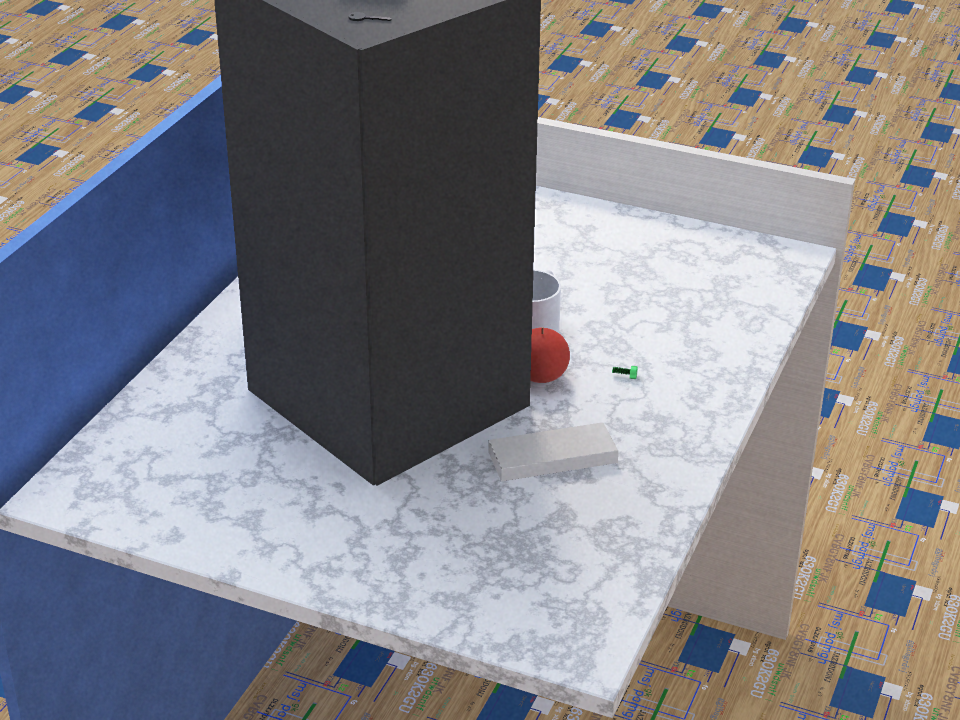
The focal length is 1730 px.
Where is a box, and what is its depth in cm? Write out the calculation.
Position in the image: (552, 451)
Edges: (493, 461), (613, 442)
Size in the image = √((613 - 493)² + (461 - 442)²) = 121 px
True size ≈ 16.5 cm
Depth = focal length · true size / size in the image = 1730 · 16.5 / 121 = 235.9 cm
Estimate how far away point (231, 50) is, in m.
2.104
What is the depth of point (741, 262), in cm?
270.9
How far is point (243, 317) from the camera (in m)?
2.347
